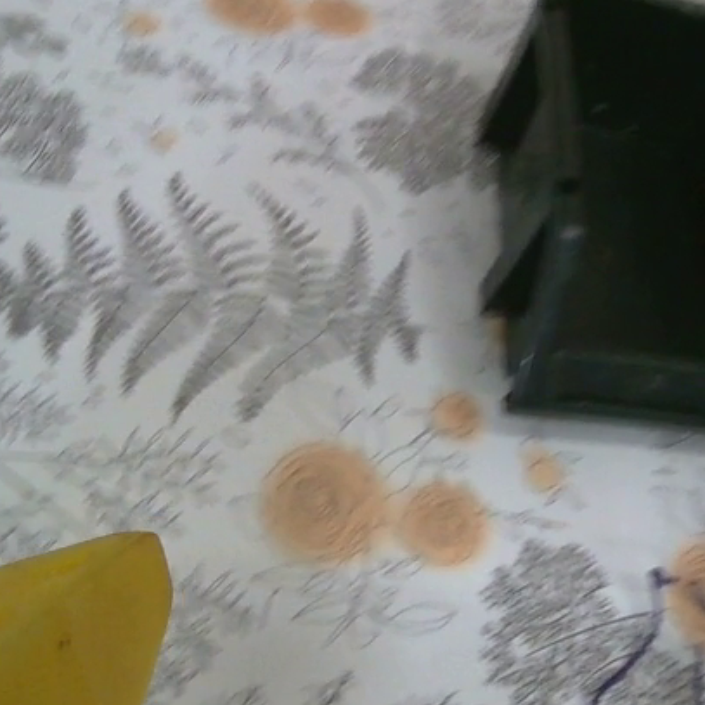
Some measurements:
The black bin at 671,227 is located 26.6 cm from the end effector's fingertips.
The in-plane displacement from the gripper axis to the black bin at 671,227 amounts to 10.4 cm right and 3.3 cm down.
